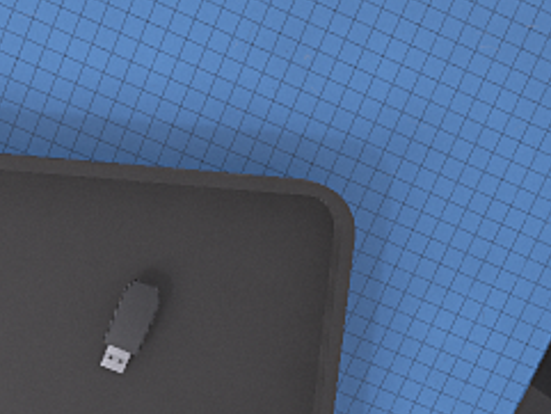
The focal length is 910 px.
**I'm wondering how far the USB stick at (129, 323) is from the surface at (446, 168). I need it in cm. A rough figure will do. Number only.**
18

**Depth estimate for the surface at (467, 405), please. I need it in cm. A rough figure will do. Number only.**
49

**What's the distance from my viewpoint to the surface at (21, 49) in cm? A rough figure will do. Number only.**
44

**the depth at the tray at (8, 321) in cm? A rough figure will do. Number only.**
45

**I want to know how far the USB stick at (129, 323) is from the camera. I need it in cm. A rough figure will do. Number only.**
45

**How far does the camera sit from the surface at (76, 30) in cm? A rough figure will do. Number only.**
44

